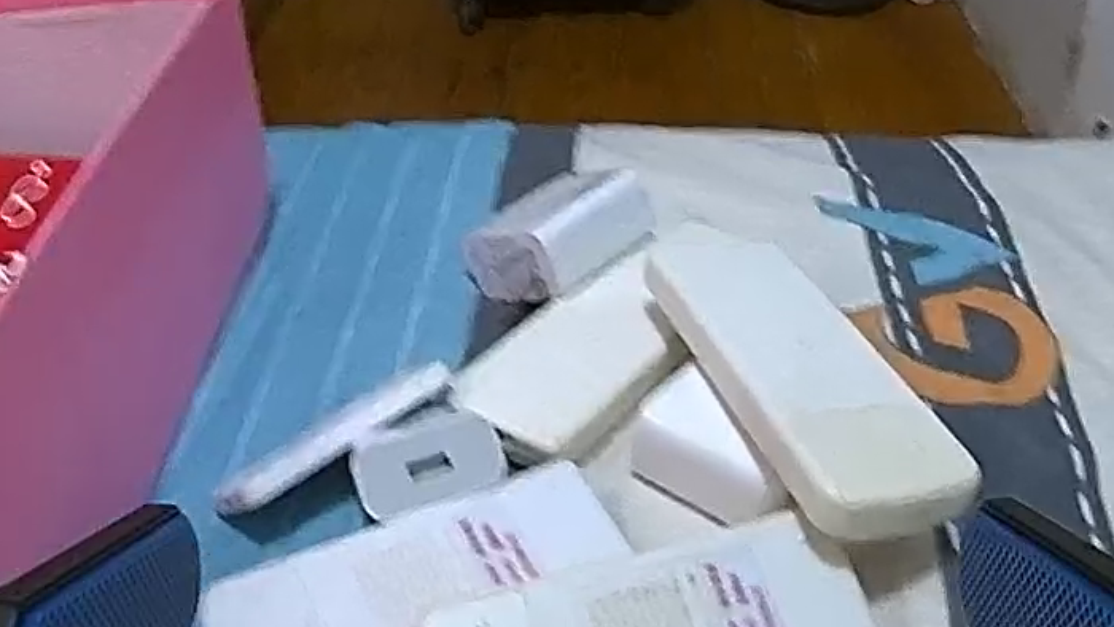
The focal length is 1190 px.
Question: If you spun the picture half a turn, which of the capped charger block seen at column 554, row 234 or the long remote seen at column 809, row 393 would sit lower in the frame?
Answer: the capped charger block

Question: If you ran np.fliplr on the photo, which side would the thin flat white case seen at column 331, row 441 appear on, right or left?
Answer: right

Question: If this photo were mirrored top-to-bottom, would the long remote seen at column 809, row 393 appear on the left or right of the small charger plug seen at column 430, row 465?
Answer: right

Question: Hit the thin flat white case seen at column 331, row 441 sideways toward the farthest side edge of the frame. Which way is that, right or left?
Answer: right

